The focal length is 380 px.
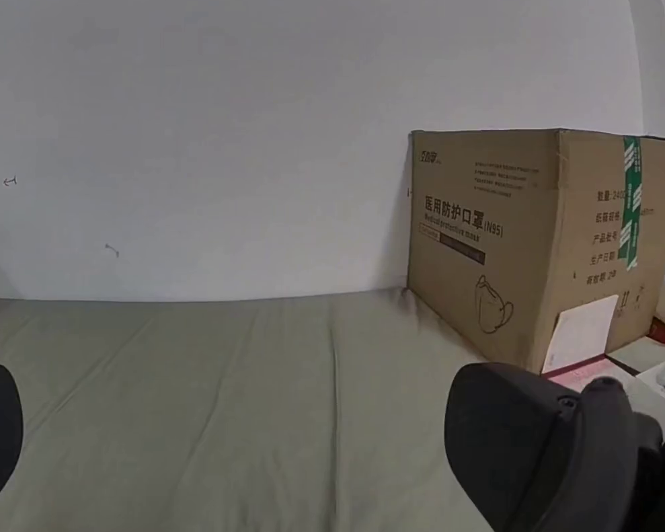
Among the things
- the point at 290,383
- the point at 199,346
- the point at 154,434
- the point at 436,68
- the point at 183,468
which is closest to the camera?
the point at 183,468

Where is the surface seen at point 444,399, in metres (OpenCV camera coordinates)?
(0.223, 0.258, 0.714)

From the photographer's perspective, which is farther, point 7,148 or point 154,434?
point 7,148

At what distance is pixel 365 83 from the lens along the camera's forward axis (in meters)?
1.060

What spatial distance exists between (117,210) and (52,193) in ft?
0.719

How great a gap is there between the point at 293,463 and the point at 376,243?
0.800 metres

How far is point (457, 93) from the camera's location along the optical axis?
1.151m

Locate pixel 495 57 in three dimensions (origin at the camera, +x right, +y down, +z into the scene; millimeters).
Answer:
(617, -677, 1152)

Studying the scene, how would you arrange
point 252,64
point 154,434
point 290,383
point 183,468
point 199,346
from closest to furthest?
point 183,468, point 154,434, point 290,383, point 199,346, point 252,64

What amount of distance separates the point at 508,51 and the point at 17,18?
1.667m

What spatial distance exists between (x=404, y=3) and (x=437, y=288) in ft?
2.852

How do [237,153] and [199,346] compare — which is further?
[237,153]

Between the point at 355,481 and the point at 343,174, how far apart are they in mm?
845

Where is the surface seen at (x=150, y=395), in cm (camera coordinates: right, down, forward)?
(-32.6, 26.0, 65.3)

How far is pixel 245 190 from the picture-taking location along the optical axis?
3.472 feet

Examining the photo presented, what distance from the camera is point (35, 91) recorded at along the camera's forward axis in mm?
786

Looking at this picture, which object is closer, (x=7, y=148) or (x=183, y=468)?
(x=183, y=468)

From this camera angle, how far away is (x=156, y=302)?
42.10 inches

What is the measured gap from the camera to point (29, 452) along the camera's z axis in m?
0.435

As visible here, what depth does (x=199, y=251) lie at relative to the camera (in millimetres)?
1075

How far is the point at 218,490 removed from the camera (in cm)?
47.4

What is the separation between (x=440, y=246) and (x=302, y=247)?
40.8cm

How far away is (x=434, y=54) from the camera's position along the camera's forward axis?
1089mm
